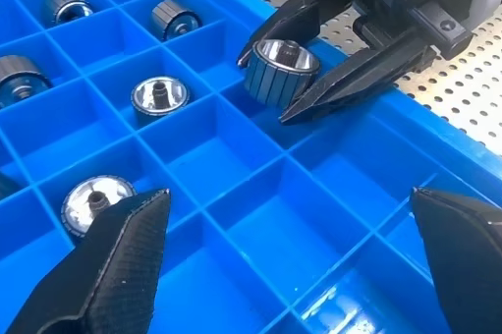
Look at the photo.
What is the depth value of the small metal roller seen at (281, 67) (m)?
0.182 metres
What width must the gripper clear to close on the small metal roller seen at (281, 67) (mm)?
32 millimetres
